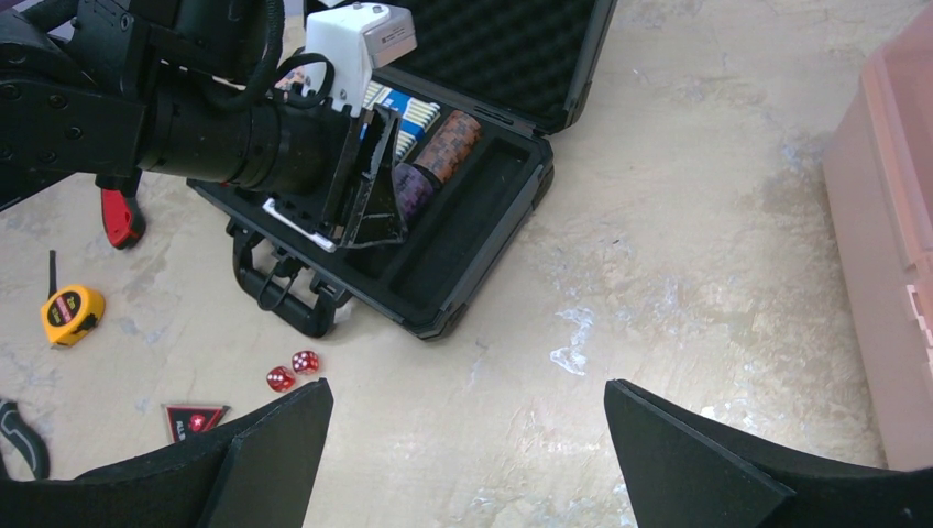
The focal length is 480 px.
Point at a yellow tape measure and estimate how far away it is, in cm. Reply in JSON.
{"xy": [73, 308], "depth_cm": 50.3}
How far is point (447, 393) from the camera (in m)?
0.416
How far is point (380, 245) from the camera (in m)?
0.443
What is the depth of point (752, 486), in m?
0.070
